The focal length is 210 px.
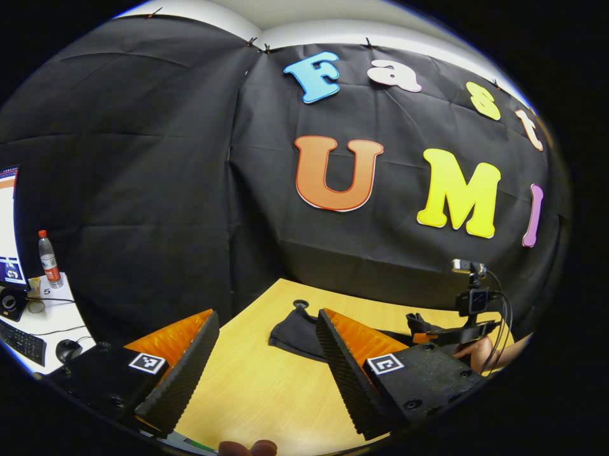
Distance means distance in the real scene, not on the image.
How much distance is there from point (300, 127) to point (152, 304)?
1.013 meters

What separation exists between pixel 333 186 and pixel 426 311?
2.197 feet

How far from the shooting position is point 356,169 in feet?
2.241

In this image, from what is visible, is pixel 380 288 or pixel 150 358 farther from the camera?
pixel 380 288

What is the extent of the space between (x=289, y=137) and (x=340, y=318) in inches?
31.43

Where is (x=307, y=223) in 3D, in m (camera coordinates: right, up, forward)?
(0.010, 0.020, 0.759)

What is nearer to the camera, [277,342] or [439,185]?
[277,342]

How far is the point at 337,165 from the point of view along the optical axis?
706 mm

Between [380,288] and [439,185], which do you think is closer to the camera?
[439,185]

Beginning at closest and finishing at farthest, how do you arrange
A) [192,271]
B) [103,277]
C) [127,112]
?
[127,112] < [103,277] < [192,271]

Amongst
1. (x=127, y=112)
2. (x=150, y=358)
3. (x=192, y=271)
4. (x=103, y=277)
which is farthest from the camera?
(x=192, y=271)

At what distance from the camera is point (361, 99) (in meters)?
0.635

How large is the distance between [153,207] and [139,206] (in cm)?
5.3

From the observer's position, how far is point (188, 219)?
66.9cm

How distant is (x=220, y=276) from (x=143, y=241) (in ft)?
1.295

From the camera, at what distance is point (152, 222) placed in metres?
0.553

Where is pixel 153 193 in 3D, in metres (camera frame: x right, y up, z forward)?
(-0.500, 0.139, 0.537)

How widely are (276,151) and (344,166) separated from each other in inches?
10.88

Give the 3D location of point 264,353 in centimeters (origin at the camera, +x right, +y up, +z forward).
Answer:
(-7.9, -32.5, 37.4)

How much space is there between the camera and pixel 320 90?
0.679 m

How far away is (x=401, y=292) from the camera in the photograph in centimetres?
67.8

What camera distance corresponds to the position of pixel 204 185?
0.698 metres

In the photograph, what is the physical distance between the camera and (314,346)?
424 mm
